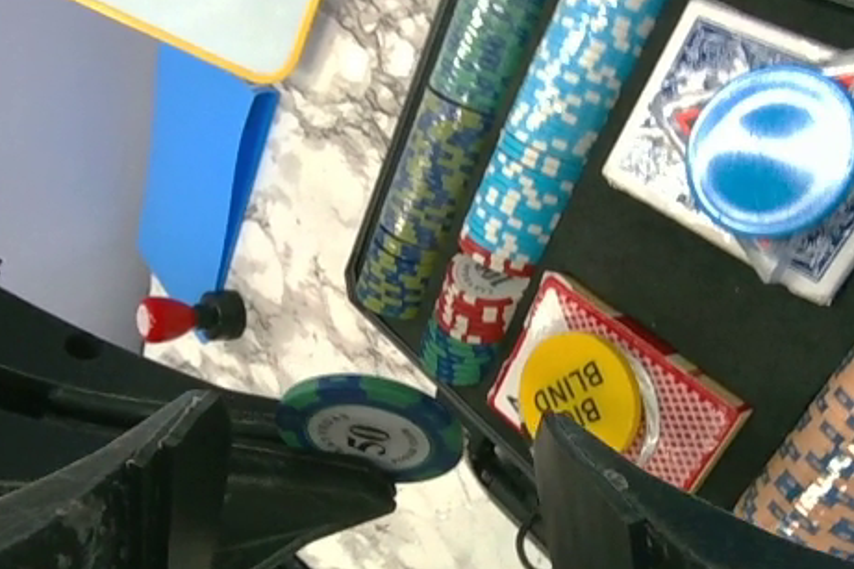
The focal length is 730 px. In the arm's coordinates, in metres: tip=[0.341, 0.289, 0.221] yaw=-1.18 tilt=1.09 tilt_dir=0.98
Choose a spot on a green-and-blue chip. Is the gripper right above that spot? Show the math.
Green-and-blue chip: at (369, 425)
Spot straight below the gripper: (379, 428)
Gap right in the picture ≈ -0.001 m
Gap up in the picture ≈ 0.000 m
Picture right, in the arm's axes = (cos(yaw), sin(yaw)) = (cos(-1.18), sin(-1.18)) = (0.381, -0.925)
Picture up, in the arm's axes = (-sin(yaw), cos(yaw)) = (0.925, 0.381)
Move = gap right * picture right + gap up * picture up = -0.001 * (0.381, -0.925) + 0.000 * (0.925, 0.381) = (0.000, 0.001) m
Goal = tip + move = (0.341, 0.289) + (0.000, 0.001) = (0.341, 0.290) m
Length of the move = sqrt(0.000^2 + 0.001^2) = 0.001 m
Lined up (within 0.02 m)? 0.001 < 0.02, so yes
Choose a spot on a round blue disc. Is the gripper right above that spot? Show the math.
Round blue disc: at (773, 149)
Spot straight below the gripper: (379, 428)
Gap right in the picture ≈ 0.029 m
Gap up in the picture ≈ 0.069 m
Picture right, in the arm's axes = (cos(yaw), sin(yaw)) = (cos(-1.18), sin(-1.18)) = (0.381, -0.925)
Picture up, in the arm's axes = (-sin(yaw), cos(yaw)) = (0.925, 0.381)
Move = gap right * picture right + gap up * picture up = 0.029 * (0.381, -0.925) + 0.069 * (0.925, 0.381) = (0.075, -0.001) m
Goal = tip + move = (0.341, 0.289) + (0.075, -0.001) = (0.416, 0.288) m
Length of the move = sqrt(0.075^2 + (-0.001)^2) = 0.075 m
Lined up (within 0.02 m)? 0.075 >= 0.02, so no
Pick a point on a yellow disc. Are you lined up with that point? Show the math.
Yellow disc: at (569, 390)
Spot straight below the gripper: (379, 428)
Gap right in the picture ≈ -0.043 m (measured in the arm's xy plane; from this camera angle, the point appears right of the landing spot)
Gap up in the picture ≈ -0.006 m (measured in the arm's xy plane; from this camera angle, the point appears above the landing spot)
Picture right, in the arm's axes = (cos(yaw), sin(yaw)) = (cos(-1.18), sin(-1.18)) = (0.381, -0.925)
Picture up, in the arm's axes = (-sin(yaw), cos(yaw)) = (0.925, 0.381)
Move = gap right * picture right + gap up * picture up = -0.043 * (0.381, -0.925) + (-0.006) * (0.925, 0.381) = (-0.022, 0.037) m
Goal = tip + move = (0.341, 0.289) + (-0.022, 0.037) = (0.319, 0.326) m
Length of the move = sqrt((-0.022)^2 + 0.037^2) = 0.043 m
Lined up (within 0.02 m)? 0.043 >= 0.02, so no
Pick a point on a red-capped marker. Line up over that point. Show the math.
Red-capped marker: at (182, 319)
Spot straight below the gripper: (379, 428)
Gap right in the picture ≈ -0.410 m
Gap up in the picture ≈ 0.018 m
Picture right, in the arm's axes = (cos(yaw), sin(yaw)) = (cos(-1.18), sin(-1.18)) = (0.381, -0.925)
Picture up, in the arm's axes = (-sin(yaw), cos(yaw)) = (0.925, 0.381)
Move = gap right * picture right + gap up * picture up = -0.410 * (0.381, -0.925) + 0.018 * (0.925, 0.381) = (-0.140, 0.386) m
Goal = tip + move = (0.341, 0.289) + (-0.140, 0.386) = (0.201, 0.675) m
Length of the move = sqrt((-0.140)^2 + 0.386^2) = 0.411 m
Lined up already (within 0.02 m)? 0.411 >= 0.02, so no
